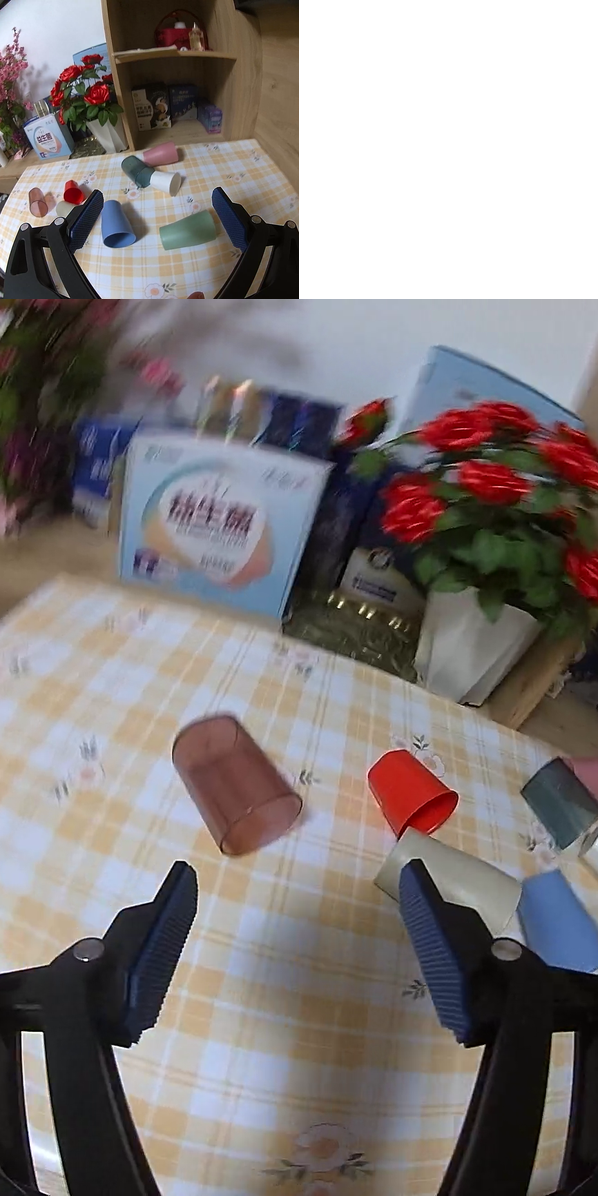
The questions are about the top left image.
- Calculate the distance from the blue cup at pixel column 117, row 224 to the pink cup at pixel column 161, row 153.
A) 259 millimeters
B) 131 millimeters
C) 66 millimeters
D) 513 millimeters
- A
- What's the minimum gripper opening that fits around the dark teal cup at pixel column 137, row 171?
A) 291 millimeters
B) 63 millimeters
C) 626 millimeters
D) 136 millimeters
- B
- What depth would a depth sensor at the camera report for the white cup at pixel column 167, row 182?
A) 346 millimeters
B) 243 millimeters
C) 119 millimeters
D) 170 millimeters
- A
